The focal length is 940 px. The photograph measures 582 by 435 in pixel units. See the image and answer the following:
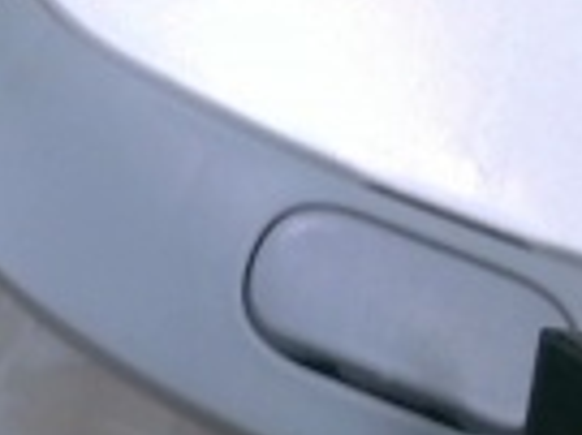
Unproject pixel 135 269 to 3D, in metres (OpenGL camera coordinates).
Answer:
(-0.020, -0.006, -0.118)

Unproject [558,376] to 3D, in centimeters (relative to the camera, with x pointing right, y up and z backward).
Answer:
(2.3, -1.5, -9.0)

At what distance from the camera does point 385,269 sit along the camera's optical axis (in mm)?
123

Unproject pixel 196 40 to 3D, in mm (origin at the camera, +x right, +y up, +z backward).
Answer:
(-14, 25, -135)

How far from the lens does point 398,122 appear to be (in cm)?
13.6

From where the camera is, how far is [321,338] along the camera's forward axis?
11.7 centimetres

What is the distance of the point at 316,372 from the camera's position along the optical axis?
0.385 ft

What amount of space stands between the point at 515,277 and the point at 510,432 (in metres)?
0.020

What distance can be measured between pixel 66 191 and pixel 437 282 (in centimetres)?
4.8

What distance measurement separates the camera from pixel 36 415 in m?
0.132

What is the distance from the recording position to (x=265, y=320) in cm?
11.7

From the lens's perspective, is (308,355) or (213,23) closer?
(308,355)

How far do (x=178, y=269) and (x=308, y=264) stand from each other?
16 mm

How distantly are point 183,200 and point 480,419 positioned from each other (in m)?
0.045

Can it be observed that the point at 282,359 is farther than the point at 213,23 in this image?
No

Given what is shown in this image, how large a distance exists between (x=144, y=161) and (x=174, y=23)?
2.4cm

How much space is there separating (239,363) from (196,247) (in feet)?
0.052

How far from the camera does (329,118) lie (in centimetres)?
13.3

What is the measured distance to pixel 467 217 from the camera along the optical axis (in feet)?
0.425

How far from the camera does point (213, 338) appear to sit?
11.6 cm
